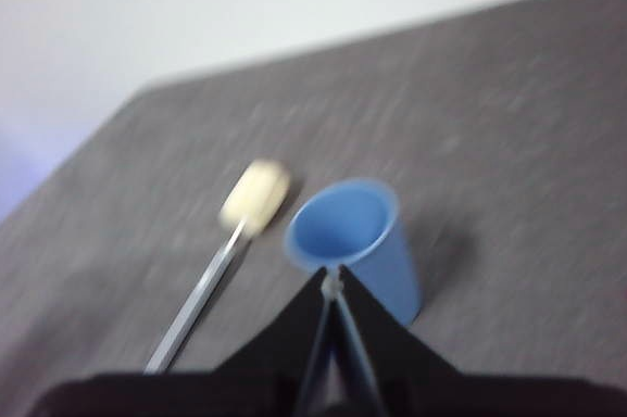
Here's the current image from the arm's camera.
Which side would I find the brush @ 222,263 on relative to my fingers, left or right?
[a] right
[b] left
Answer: [b] left
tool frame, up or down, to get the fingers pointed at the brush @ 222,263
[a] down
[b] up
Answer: [a] down
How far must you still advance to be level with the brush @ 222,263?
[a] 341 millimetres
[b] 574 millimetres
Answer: [a] 341 millimetres
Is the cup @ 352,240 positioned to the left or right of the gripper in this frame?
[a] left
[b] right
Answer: [b] right
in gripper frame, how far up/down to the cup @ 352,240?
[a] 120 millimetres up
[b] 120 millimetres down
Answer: [b] 120 millimetres down
